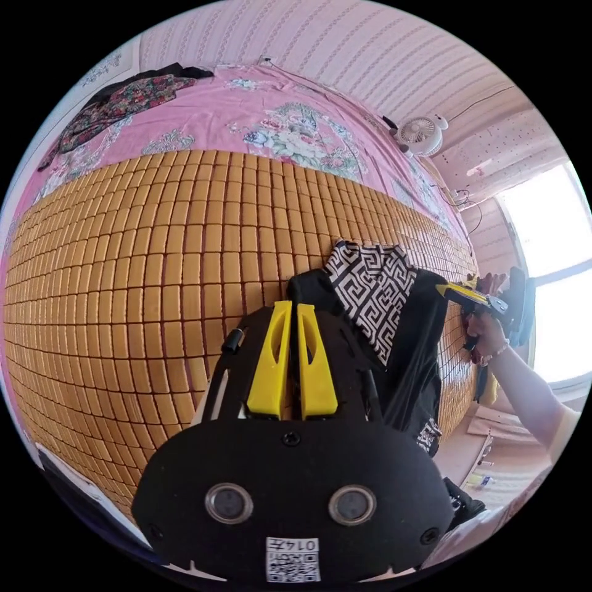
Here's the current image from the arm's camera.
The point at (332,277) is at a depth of 251 millimeters.
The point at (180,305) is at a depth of 176 millimeters.
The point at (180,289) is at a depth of 179 millimeters.
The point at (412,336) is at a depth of 284 millimeters.
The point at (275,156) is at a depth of 267 millimeters.
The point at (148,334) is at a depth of 155 millimeters.
